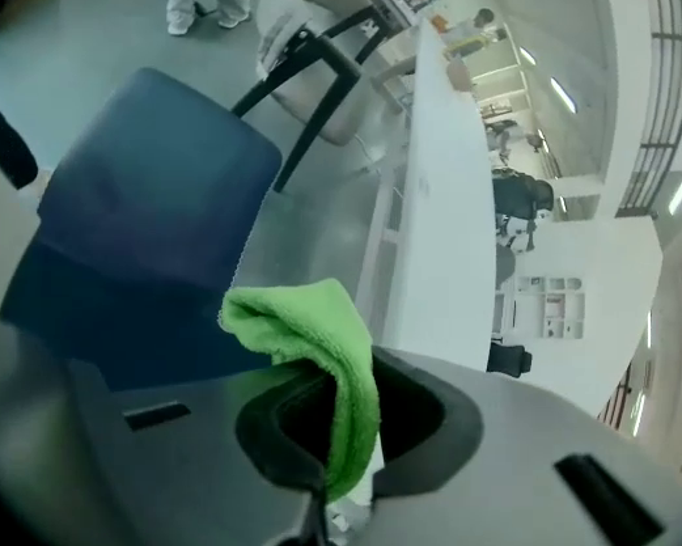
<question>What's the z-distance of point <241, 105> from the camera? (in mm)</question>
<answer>383 millimeters.</answer>
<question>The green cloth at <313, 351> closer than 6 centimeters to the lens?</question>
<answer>No.</answer>
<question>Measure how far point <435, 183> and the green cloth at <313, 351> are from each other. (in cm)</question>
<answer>21.2 centimeters.</answer>
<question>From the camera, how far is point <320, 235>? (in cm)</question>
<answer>96.2 centimeters.</answer>
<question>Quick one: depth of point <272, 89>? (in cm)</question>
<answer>32.6 centimeters.</answer>
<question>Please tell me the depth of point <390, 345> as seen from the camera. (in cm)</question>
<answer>14.5 centimeters.</answer>
